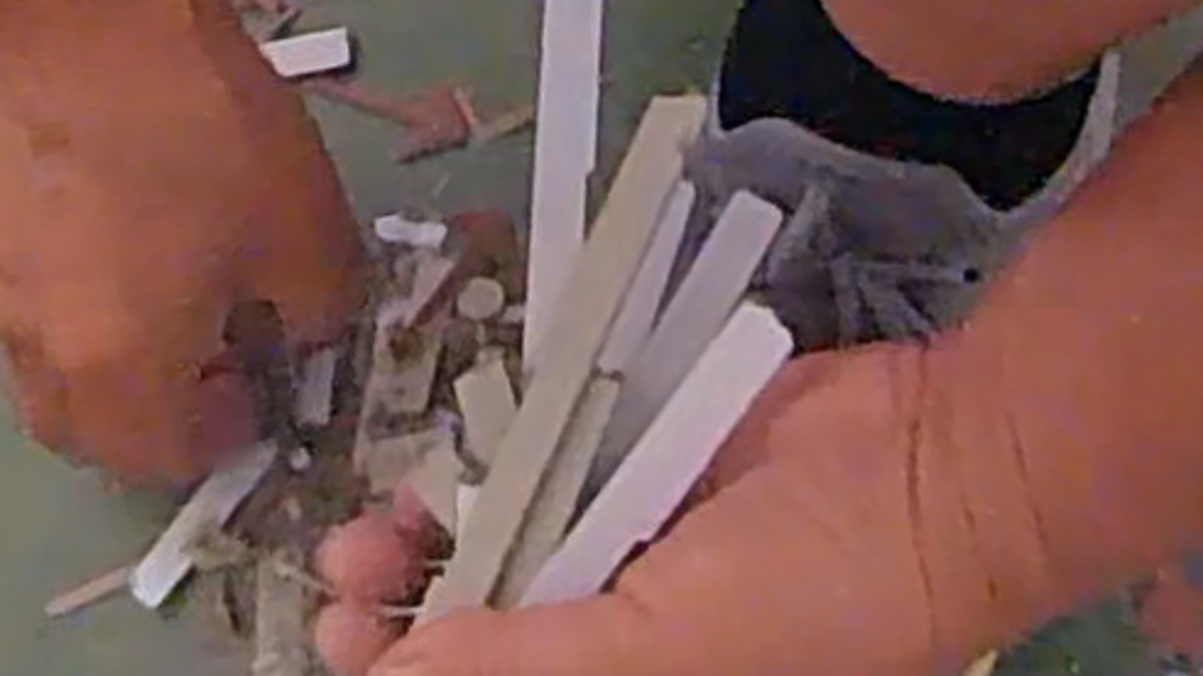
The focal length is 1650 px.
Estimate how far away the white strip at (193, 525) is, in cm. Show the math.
Endpoints: (265, 440), (136, 602)
True size: about 4.9 cm
Apparent size = sqrt((265 - 136)^2 + (602 - 440)^2) = 207 px
Distance = focal length * true size / apparent size = 1650 * 4.9 / 207 = 39.1 cm
